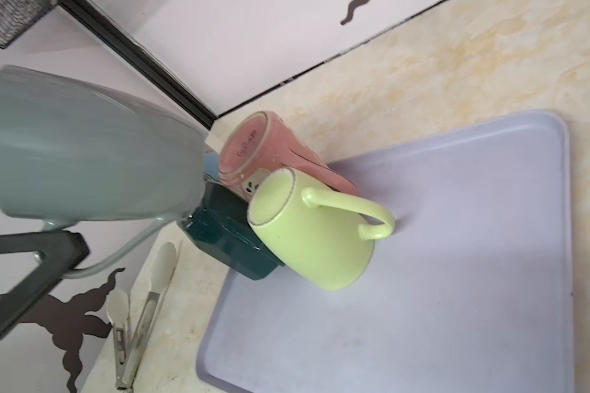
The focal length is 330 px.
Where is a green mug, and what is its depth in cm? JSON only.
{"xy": [305, 220], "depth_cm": 26.9}
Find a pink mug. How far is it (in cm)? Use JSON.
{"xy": [263, 147], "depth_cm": 30.8}
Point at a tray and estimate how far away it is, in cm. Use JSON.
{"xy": [393, 363], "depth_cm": 26.1}
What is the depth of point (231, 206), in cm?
34.8
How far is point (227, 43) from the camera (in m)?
0.672
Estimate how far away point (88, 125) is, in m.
0.184
